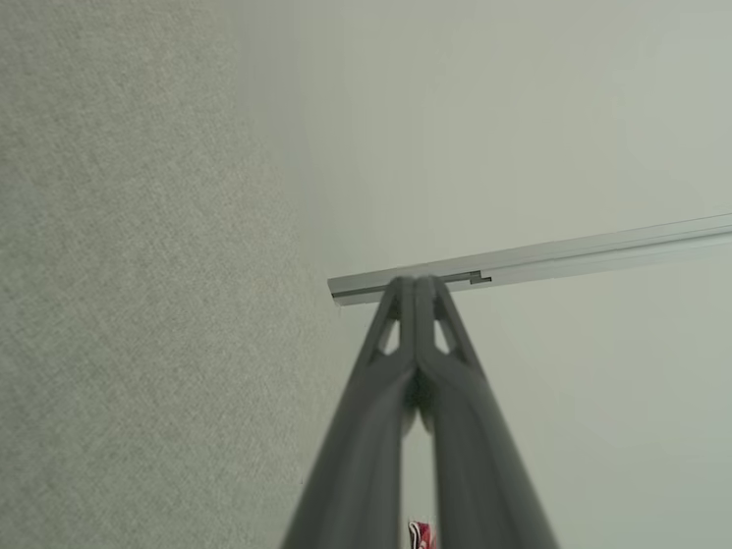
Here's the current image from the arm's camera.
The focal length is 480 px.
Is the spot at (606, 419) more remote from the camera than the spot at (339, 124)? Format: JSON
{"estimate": true}
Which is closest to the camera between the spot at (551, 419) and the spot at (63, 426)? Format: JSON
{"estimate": "spot at (63, 426)"}
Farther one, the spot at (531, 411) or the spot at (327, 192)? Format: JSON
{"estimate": "spot at (531, 411)"}
